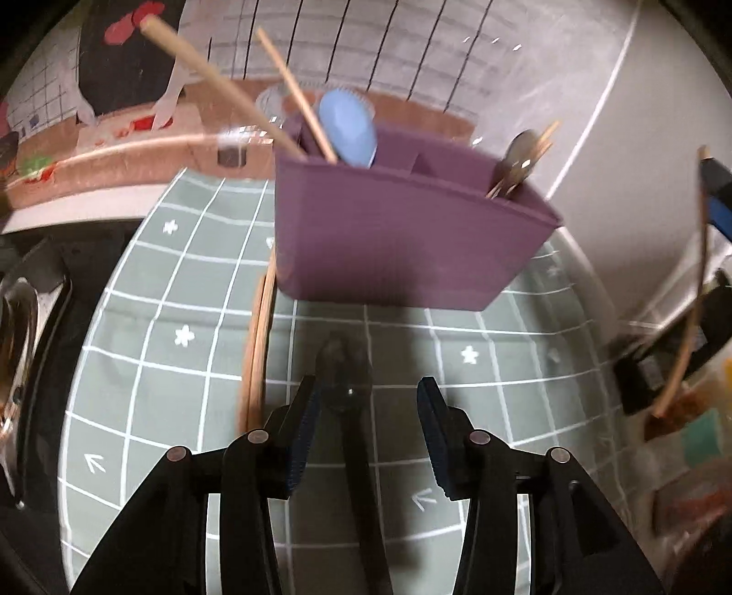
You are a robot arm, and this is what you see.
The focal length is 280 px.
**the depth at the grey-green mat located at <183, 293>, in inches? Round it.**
Maybe 7 inches.

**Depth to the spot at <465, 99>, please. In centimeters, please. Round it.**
Close to 21 centimeters.

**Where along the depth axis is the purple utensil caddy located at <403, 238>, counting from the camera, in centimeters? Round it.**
The camera is 15 centimeters from the purple utensil caddy located at <403, 238>.

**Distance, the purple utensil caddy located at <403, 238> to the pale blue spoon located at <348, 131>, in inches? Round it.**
Approximately 3 inches.

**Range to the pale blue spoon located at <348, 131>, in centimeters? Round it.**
Its depth is about 15 centimeters.

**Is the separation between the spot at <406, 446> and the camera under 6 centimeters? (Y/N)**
N.

